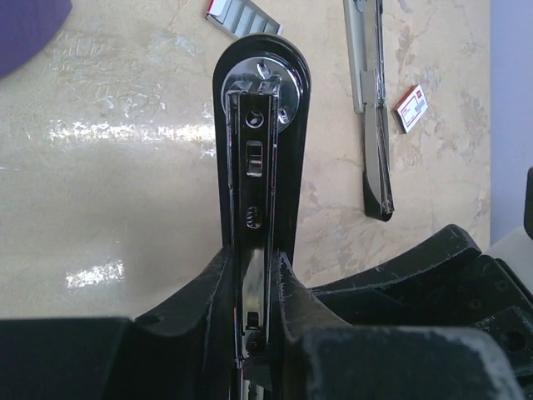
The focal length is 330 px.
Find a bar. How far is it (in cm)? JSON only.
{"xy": [371, 108], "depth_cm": 38.9}
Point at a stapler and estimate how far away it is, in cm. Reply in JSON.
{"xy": [257, 126], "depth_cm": 11.0}
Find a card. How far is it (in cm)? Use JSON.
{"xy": [410, 107], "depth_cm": 45.3}
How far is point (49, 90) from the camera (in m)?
0.222
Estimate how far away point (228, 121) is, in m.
0.112
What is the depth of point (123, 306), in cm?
25.8
